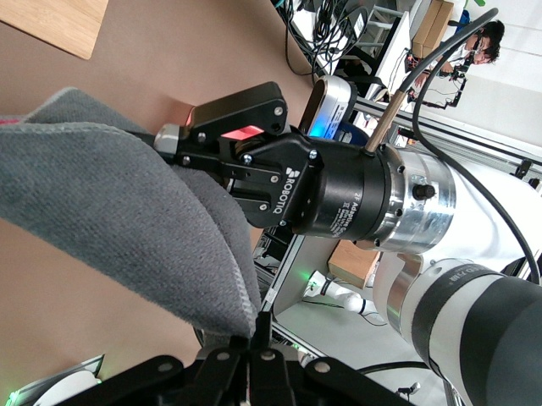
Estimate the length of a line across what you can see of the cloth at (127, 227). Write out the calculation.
Actual size ≈ 5.3 cm
Endpoints: (102, 273), (164, 163)
Apparent size = √((164 − 102)² + (273 − 163)²) = 126 px
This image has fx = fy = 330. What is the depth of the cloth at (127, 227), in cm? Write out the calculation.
Distance from the camera = focal length × actual size ÷ apparent size = 330 × 5.3 ÷ 126 = 13.9 cm
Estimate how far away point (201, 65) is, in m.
0.659
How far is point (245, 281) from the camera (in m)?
0.159
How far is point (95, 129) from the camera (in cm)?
13.6
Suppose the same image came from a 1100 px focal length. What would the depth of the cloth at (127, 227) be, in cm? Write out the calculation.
Distance from the camera = focal length × actual size ÷ apparent size = 1100 × 5.3 ÷ 126 = 46.3 cm
